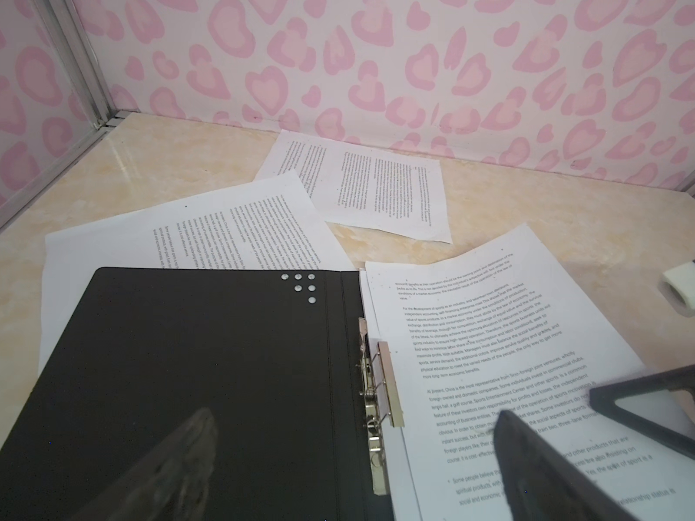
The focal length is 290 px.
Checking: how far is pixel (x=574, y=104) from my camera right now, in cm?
52.4 centimetres
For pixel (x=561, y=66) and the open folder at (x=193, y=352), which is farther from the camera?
pixel (x=561, y=66)
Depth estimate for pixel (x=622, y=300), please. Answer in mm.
380 millimetres
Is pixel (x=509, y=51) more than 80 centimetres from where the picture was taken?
no
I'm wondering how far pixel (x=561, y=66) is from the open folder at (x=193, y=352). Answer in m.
0.666 metres
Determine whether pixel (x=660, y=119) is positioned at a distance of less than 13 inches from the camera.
no
